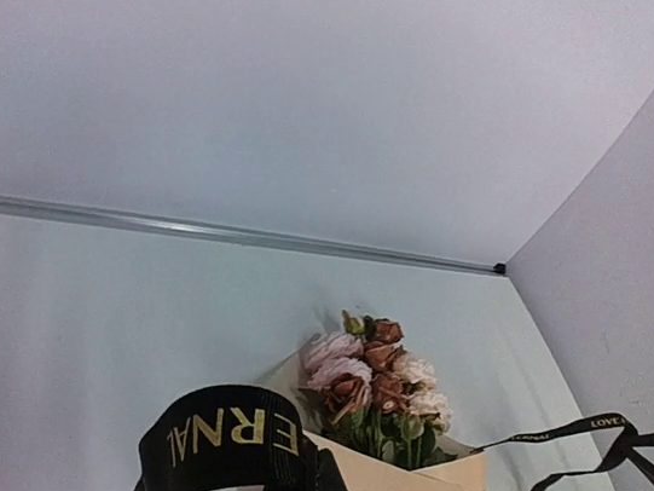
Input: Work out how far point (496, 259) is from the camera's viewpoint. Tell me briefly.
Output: Looks like 0.926 meters.
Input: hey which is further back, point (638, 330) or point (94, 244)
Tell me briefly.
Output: Point (638, 330), by depth.
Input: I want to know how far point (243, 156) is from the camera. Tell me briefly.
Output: Estimated at 0.535 meters.
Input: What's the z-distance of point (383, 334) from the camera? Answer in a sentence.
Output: The depth is 0.539 meters.
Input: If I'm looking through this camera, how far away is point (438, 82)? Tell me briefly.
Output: Around 0.521 meters.
